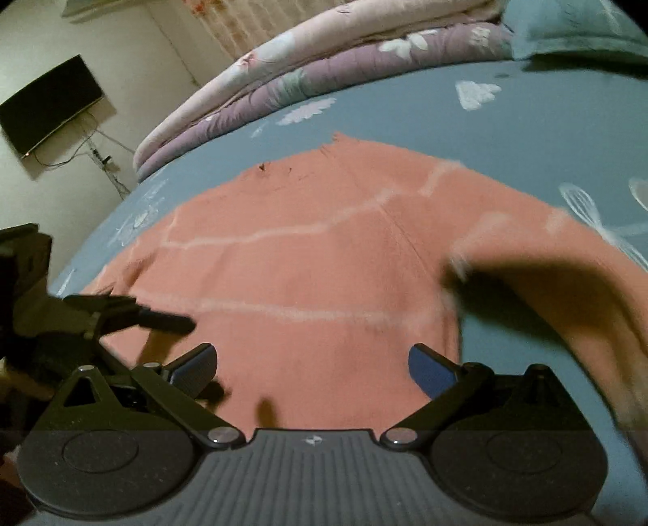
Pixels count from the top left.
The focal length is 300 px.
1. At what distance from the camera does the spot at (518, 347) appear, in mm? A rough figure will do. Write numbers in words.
one hundred twenty-one millimetres
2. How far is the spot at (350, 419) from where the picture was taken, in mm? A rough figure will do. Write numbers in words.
one hundred thirty-one millimetres
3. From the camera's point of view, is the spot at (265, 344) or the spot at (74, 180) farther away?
the spot at (74, 180)
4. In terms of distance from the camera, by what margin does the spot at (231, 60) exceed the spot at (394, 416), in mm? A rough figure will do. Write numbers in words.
one thousand nine hundred fifty-two millimetres
